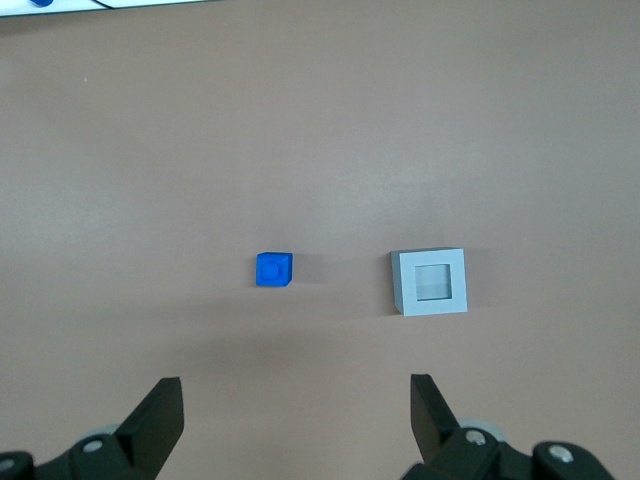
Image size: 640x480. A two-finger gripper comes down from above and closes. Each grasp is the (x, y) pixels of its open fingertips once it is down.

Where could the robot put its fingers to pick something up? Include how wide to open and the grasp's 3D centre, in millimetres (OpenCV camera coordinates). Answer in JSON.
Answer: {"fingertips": [[254, 269], [297, 269]], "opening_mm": 65, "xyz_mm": [-74, 44, 586]}

